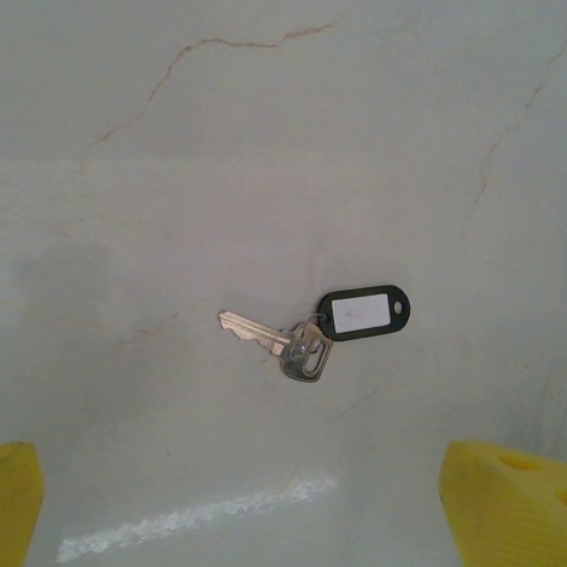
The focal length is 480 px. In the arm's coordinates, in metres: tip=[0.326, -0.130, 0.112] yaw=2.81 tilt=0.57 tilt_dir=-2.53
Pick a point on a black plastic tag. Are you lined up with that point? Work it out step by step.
Black plastic tag: pixel (339, 329)
Where the gripper would land: (153, 382)
Offset right in the image ≈ 0.080 m
Offset up in the image ≈ 0.017 m
Image right, in the arm's axes = (cos(yaw), sin(yaw)) = (cos(2.81), sin(2.81)) = (-0.946, 0.326)
Image up, in the arm's axes = (-sin(yaw), cos(yaw)) = (-0.326, -0.946)
Move = offset right · image right + offset up · image up = 0.080 · (-0.946, 0.326) + 0.017 · (-0.326, -0.946) = (-0.081, 0.010) m
New position = tip + move = (0.326, -0.130) + (-0.081, 0.010) = (0.245, -0.120) m
Distance to move = √((-0.081)² + 0.010²) = 0.082 m
Lined up (within 0.02 m)? 0.082 ≥ 0.02, so no
